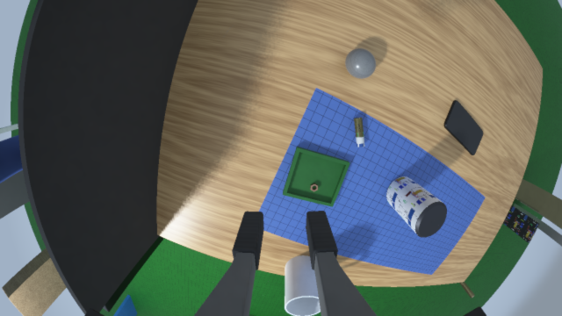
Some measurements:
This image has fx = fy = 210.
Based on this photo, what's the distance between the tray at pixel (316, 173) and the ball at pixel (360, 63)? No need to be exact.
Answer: 20 cm
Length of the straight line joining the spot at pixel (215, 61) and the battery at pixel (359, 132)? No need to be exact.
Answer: 27 cm
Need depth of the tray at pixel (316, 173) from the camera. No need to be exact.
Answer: 35 cm
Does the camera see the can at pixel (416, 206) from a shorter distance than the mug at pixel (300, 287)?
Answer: yes
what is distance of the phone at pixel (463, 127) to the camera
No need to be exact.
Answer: 32 cm
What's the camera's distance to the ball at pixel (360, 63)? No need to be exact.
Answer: 26 cm
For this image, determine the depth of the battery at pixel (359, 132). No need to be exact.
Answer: 32 cm
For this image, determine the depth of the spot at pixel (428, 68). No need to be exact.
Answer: 30 cm
